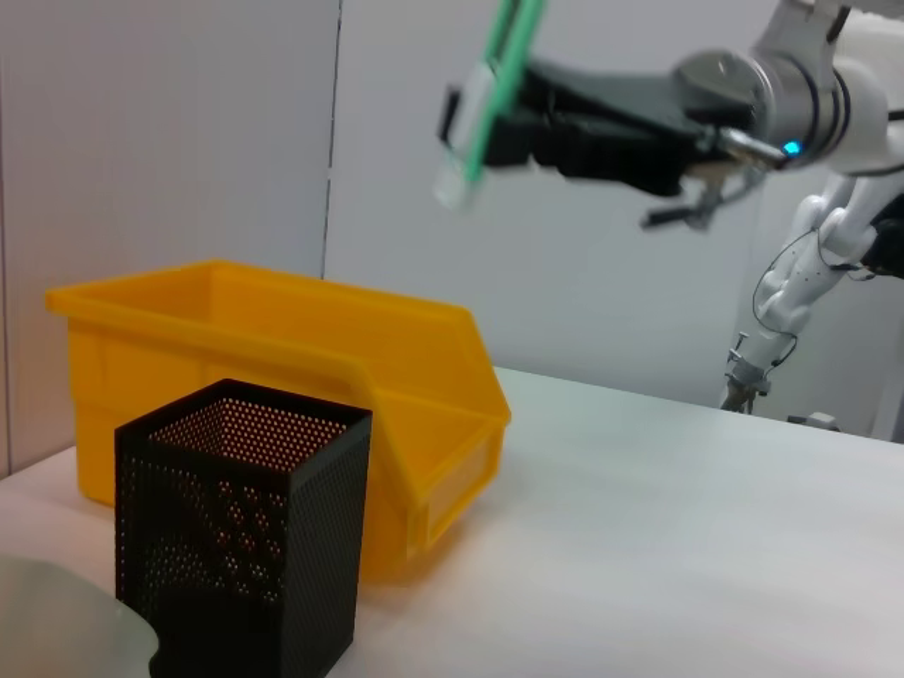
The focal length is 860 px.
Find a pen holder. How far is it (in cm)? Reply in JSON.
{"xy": [242, 524], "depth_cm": 30.3}
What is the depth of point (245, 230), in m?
0.72
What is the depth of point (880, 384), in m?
2.41
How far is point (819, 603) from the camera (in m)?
0.46
